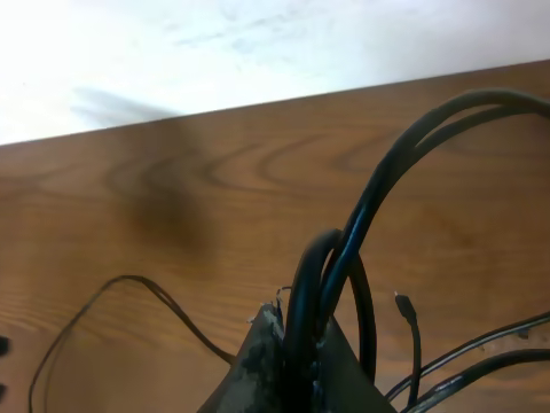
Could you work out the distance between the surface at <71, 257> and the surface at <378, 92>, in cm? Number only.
53.4

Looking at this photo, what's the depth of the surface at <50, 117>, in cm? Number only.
66.5

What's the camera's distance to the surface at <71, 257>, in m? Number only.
0.609

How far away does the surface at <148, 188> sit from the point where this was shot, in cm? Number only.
58.7

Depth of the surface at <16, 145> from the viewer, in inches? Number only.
30.7

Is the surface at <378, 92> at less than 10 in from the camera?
no

